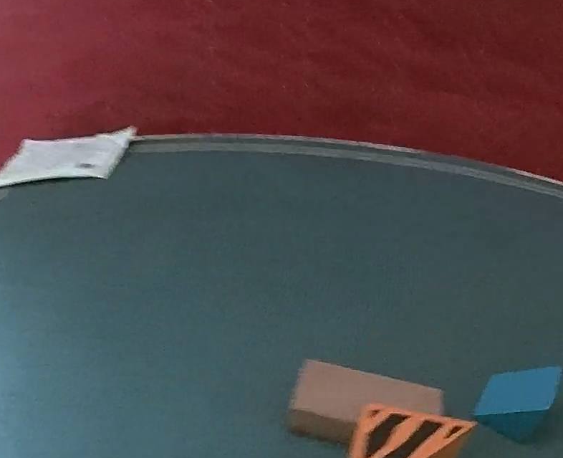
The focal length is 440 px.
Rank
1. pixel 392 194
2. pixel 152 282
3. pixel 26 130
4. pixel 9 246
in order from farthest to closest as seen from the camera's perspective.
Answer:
pixel 26 130
pixel 392 194
pixel 9 246
pixel 152 282

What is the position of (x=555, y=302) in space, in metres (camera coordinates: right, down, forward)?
(0.179, 0.036, 0.247)

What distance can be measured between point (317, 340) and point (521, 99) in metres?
0.419

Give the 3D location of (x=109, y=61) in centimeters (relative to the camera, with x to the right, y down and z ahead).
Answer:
(-18.7, -20.3, 45.5)

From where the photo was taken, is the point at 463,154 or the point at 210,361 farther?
the point at 463,154

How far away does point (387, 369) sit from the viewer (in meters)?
0.194

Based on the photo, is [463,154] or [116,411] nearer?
[116,411]

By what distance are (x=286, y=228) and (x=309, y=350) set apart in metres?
0.112

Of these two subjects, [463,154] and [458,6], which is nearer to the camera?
[458,6]

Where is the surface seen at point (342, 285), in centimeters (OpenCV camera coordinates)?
(3.5, 3.1, 24.7)

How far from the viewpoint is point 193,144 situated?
44.2 centimetres

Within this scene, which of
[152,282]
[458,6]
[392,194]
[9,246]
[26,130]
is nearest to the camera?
[152,282]

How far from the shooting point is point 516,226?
0.328m

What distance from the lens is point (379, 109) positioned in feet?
1.561

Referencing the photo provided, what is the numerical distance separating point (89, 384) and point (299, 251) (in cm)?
14.8

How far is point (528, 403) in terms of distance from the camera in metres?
0.156

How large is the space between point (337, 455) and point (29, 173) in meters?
0.392

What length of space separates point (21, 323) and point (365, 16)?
1.392 ft

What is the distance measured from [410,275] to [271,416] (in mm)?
131

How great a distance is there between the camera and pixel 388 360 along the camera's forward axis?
0.653ft

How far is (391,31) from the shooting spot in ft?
1.434

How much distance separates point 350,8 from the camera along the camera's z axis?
1.407 feet

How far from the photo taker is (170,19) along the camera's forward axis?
438mm
